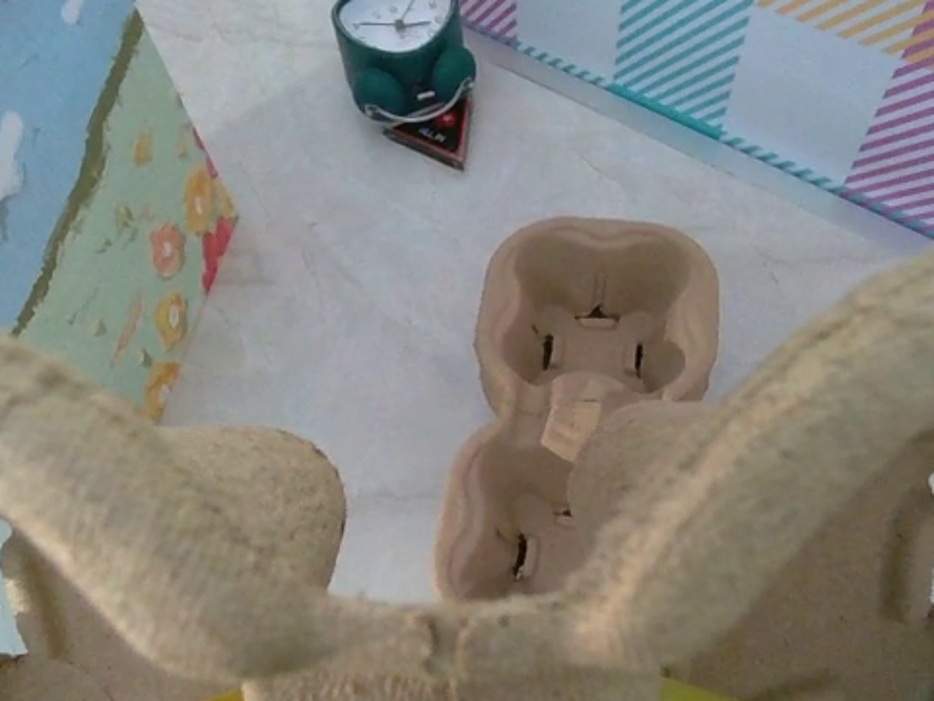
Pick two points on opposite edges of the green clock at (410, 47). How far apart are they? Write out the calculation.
Real span ≈ 8.0 cm
Edge pixels: (343, 65), (460, 35)
Span in pixels = sqrt((460 - 343)^2 + (65 - 35)^2) = 121 px
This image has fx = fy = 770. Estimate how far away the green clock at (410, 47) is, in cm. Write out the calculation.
Distance = focal length * real span / span in pixels = 770 * 8.0 / 121 = 50.9 cm
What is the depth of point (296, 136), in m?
0.537
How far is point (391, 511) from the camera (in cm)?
39.5
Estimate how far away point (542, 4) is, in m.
0.537
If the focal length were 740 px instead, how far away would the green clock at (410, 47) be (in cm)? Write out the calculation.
Distance = focal length * real span / span in pixels = 740 * 8.0 / 121 = 48.9 cm
